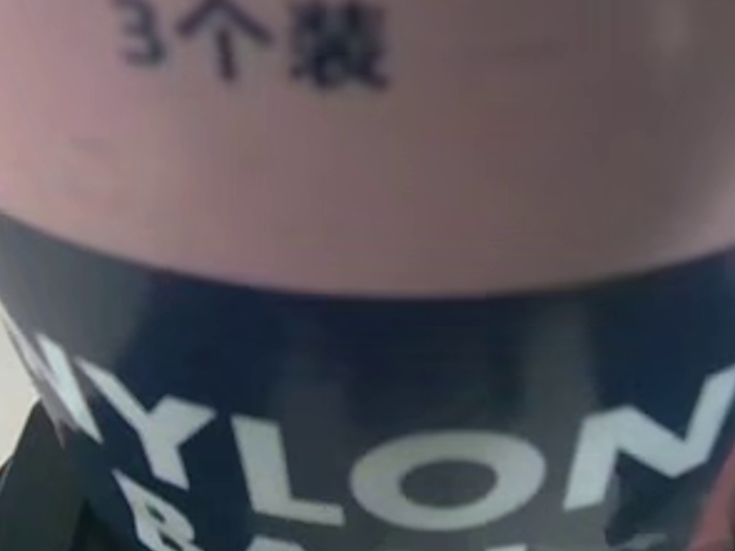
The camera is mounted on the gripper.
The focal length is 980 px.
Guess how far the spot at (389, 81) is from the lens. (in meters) 0.041 meters
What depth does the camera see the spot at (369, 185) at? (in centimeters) 4.4 centimeters
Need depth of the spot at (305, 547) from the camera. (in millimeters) 55 millimeters
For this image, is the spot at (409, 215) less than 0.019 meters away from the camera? no
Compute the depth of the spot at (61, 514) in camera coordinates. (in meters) 0.065 meters
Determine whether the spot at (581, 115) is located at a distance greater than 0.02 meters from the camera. yes
